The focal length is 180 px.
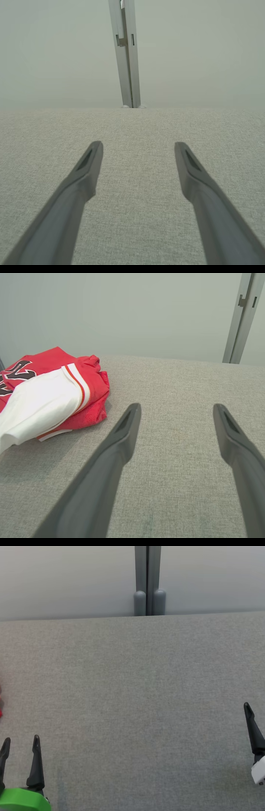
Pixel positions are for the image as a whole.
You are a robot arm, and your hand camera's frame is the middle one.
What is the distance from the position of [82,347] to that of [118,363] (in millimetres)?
422

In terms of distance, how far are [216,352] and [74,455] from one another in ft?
2.140

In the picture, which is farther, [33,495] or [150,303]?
[150,303]

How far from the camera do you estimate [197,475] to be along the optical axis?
0.186m

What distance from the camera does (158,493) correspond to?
0.589 feet

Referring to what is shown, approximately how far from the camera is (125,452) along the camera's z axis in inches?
3.38

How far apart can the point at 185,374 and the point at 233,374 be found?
0.352 feet

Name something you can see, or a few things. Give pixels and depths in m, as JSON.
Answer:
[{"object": "garment", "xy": [43, 394], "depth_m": 0.233}]

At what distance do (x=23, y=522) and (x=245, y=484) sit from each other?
0.647 feet

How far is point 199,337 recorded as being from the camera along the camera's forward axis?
0.647m

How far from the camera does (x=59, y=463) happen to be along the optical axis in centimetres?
22.0

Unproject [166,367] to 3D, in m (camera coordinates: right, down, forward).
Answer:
(0.074, -0.085, 0.390)

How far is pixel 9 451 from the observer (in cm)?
24.0

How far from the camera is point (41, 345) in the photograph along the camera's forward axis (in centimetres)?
80.9

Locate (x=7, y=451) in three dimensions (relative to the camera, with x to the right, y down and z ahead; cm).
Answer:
(-14.3, 5.4, 24.0)

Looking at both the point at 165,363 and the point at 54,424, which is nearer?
the point at 54,424

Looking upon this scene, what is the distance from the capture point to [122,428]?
3.60 inches

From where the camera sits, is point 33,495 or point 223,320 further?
point 223,320
